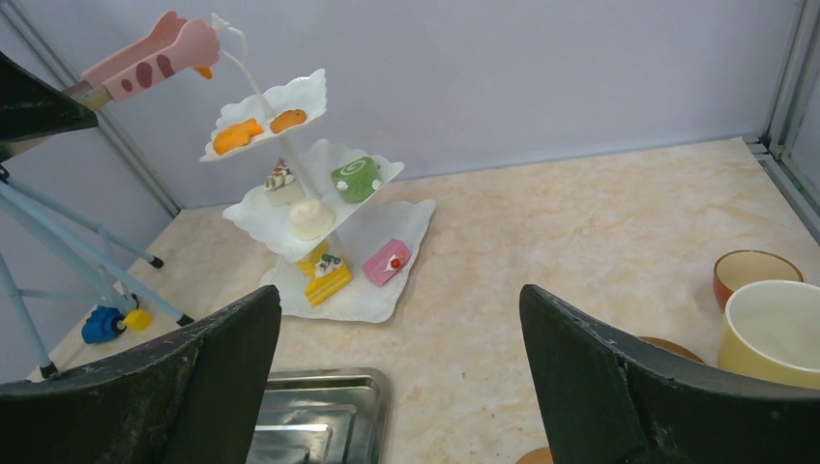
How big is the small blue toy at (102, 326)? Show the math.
Real span ≈ 5.7 cm
Opposite edges: (102, 306), (102, 341)
Apparent span = 341 − 306 = 35 px
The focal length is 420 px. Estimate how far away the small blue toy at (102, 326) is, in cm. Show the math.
Distance = focal length × real span / apparent span = 420 × 5.7 / 35 = 68.4 cm
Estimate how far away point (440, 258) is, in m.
0.608
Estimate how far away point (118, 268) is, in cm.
59.0
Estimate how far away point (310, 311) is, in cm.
59.2
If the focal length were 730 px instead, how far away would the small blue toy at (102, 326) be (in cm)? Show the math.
Distance = focal length × real span / apparent span = 730 × 5.7 / 35 = 118.9 cm
